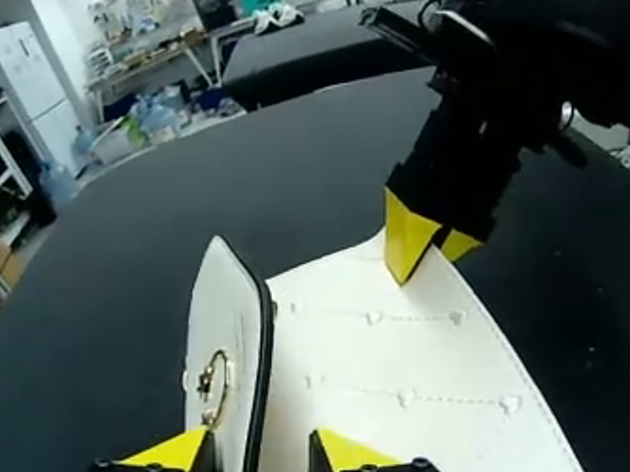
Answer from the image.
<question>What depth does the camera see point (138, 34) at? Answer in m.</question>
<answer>3.973 m</answer>
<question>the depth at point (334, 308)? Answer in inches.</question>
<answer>8.0 in</answer>
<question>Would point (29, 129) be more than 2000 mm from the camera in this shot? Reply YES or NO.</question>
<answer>YES</answer>
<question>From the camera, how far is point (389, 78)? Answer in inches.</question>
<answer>25.5 in</answer>
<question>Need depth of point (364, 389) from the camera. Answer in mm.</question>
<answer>162 mm</answer>
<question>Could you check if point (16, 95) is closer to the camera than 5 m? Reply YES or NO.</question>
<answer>YES</answer>
